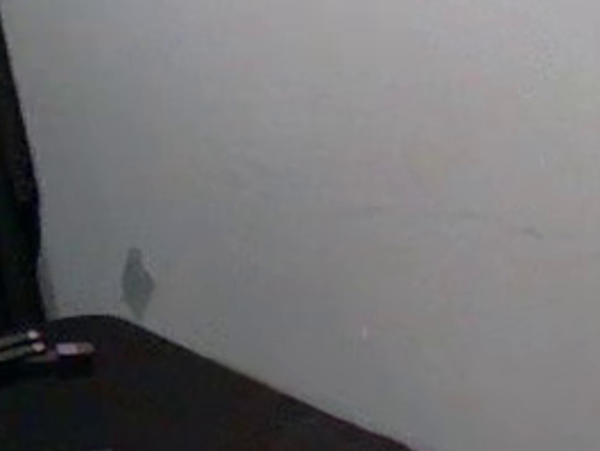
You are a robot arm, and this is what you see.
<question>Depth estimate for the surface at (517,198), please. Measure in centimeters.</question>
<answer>50.9 centimeters.</answer>
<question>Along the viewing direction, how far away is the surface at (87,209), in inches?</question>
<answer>37.8 inches.</answer>
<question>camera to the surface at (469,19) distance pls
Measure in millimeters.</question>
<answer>513 millimeters.</answer>
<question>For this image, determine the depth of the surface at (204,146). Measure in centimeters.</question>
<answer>75.8 centimeters.</answer>
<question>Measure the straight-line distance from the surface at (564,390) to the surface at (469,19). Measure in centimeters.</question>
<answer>22.2 centimeters.</answer>
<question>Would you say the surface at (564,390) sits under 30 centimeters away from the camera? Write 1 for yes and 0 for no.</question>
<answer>0</answer>
